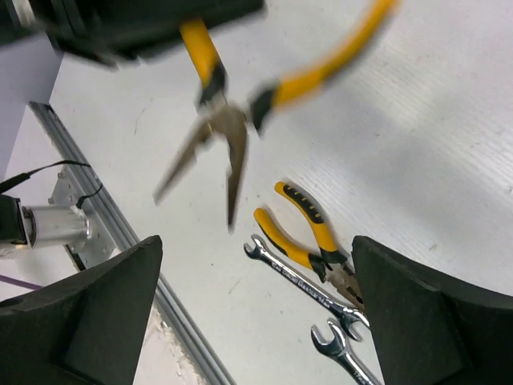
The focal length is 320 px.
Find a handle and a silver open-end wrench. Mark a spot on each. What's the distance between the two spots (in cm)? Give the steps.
Handle: pixel (200, 47), depth ~ 15.7 cm
Silver open-end wrench: pixel (346, 314), depth ~ 28.2 cm
Offset in the image plane ~ 21.1 cm
Depth offset = 28.2 - 15.7 = 12.5 cm
Total distance = sqrt(offset in the image plane**2 + depth offset**2) = sqrt(21.1**2 + 12.5**2) = 24.5 cm
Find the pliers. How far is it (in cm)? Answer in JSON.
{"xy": [227, 119], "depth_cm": 15.9}
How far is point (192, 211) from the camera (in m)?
0.391
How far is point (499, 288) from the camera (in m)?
0.223
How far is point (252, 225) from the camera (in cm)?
34.1
